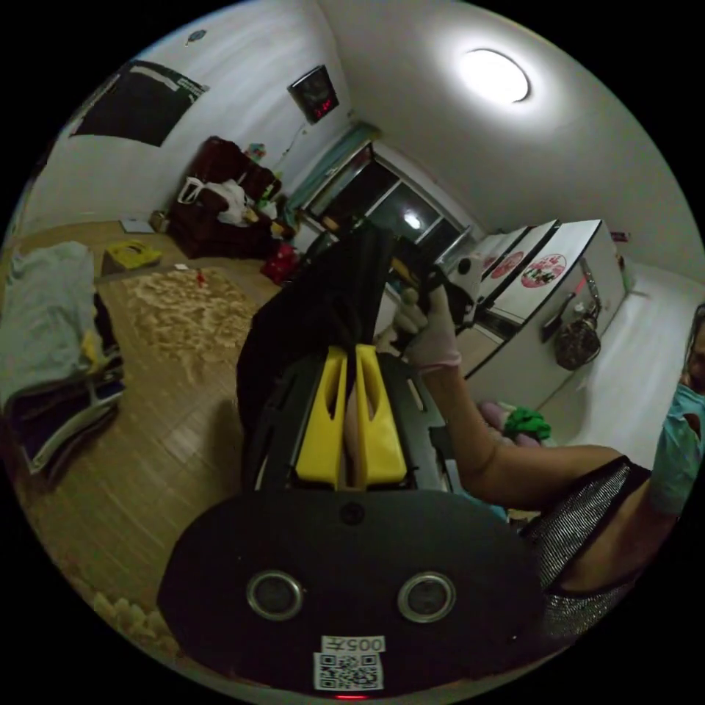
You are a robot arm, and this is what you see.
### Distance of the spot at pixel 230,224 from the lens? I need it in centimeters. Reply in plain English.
About 185 cm from the camera.

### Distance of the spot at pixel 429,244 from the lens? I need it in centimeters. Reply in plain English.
About 354 cm from the camera.

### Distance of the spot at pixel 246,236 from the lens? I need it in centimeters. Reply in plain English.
About 231 cm from the camera.

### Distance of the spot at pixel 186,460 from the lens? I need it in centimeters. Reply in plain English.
About 38 cm from the camera.

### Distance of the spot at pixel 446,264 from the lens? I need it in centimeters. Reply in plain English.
About 343 cm from the camera.

